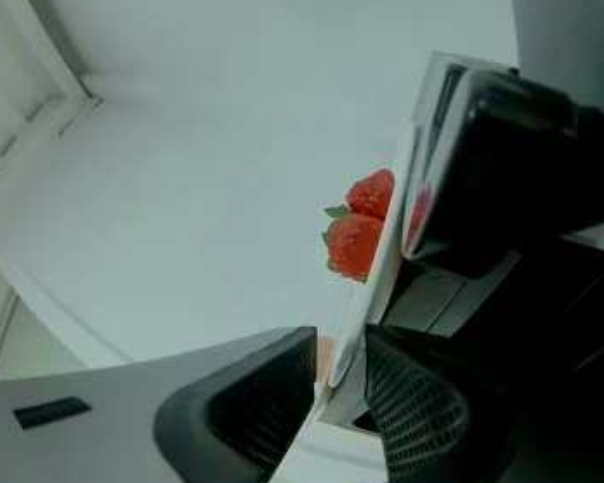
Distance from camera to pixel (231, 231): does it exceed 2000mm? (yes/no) No.
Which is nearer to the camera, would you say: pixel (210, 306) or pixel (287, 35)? Pixel (287, 35).
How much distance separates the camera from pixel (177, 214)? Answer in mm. About 875mm.
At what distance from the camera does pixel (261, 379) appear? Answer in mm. About 80mm.
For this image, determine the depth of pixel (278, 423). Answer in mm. About 90mm.
